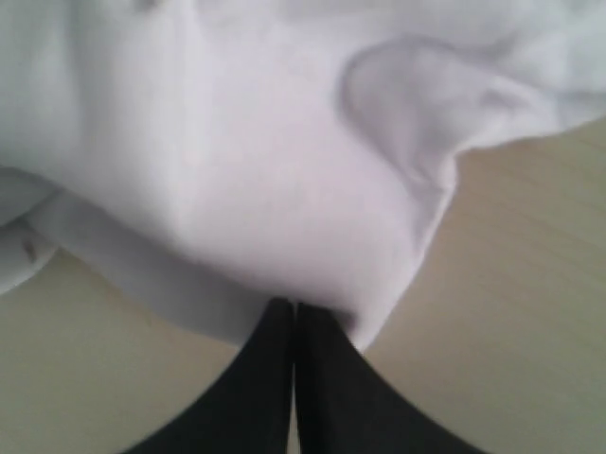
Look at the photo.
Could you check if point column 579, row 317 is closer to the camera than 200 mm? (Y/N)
Y
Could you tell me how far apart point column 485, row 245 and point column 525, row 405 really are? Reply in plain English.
It's about 36 mm.
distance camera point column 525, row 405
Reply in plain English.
Maybe 103 mm.
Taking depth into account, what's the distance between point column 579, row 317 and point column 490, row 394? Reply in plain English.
Best guess: 25 mm.
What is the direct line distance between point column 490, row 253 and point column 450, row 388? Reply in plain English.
I'd say 32 mm.
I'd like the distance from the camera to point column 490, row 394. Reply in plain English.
Maybe 104 mm.
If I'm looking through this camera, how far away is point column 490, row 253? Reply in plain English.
The camera is 104 mm from point column 490, row 253.
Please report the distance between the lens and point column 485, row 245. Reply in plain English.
Close to 104 mm.
